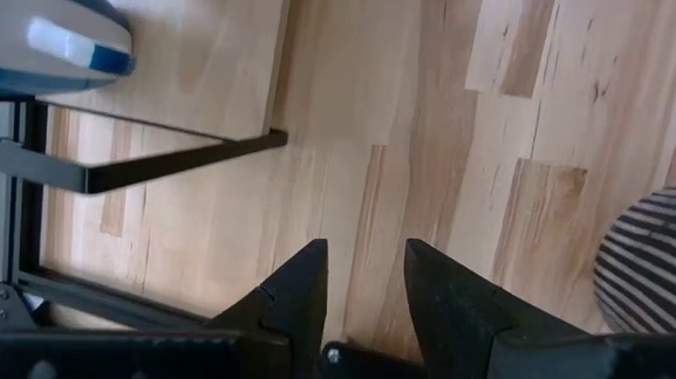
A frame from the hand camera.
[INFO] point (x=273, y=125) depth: 296 mm
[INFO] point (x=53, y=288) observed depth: 345 mm
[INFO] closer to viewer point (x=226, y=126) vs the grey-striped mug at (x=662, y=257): The grey-striped mug at (x=662, y=257)
